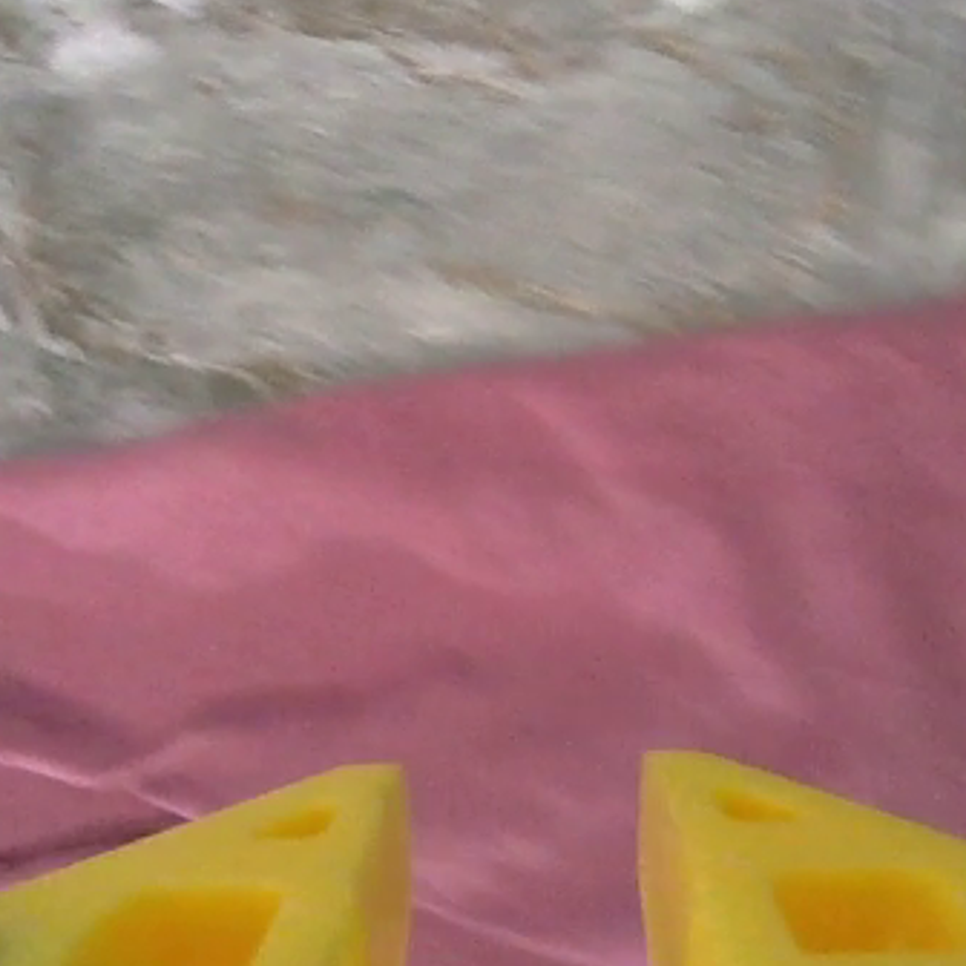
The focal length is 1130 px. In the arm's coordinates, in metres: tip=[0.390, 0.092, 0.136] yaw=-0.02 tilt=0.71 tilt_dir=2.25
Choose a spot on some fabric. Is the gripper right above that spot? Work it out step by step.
Fabric: at (849, 556)
Going straight down, the gripper lands at: (847, 630)
Gap right in the image: about 0.002 m
Gap up in the image: about 0.013 m
Image right, in the arm's axes = (cos(yaw), sin(yaw)) = (cos(-0.02), sin(-0.02)) = (1.000, -0.020)
Image up, in the arm's axes = (-sin(yaw), cos(yaw)) = (0.020, 1.000)
Move = gap right * image right + gap up * image up = 0.002 * (1.000, -0.020) + 0.013 * (0.020, 1.000) = (0.002, 0.013) m
Goal = tip + move = (0.390, 0.092) + (0.002, 0.013) = (0.392, 0.105) m
Length of the move = sqrt(0.002^2 + 0.013^2) = 0.013 m
Lined up (within 0.02 m)? 0.013 < 0.02, so yes
